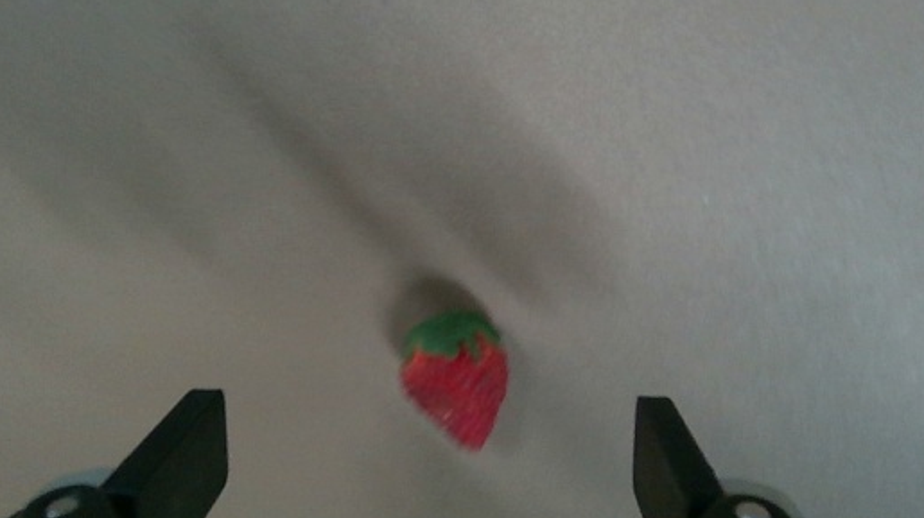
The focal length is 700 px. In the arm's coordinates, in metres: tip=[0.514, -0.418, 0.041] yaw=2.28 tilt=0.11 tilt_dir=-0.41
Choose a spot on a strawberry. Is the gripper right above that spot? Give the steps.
Strawberry: pixel (453, 375)
Spot straight below the gripper: (444, 396)
Gap right in the image ≈ 0.002 m
Gap up in the image ≈ 0.004 m
Image right, in the arm's axes = (cos(yaw), sin(yaw)) = (cos(2.28), sin(2.28)) = (-0.651, 0.759)
Image up, in the arm's axes = (-sin(yaw), cos(yaw)) = (-0.759, -0.651)
Move = gap right * image right + gap up * image up = 0.002 * (-0.651, 0.759) + 0.004 * (-0.759, -0.651) = (-0.004, -0.001) m
New position = tip + move = (0.514, -0.418) + (-0.004, -0.001) = (0.510, -0.419) m
Distance to move = sqrt((-0.004)^2 + (-0.001)^2) = 0.004 m
Lined up (within 0.02 m)? 0.004 < 0.02, so yes
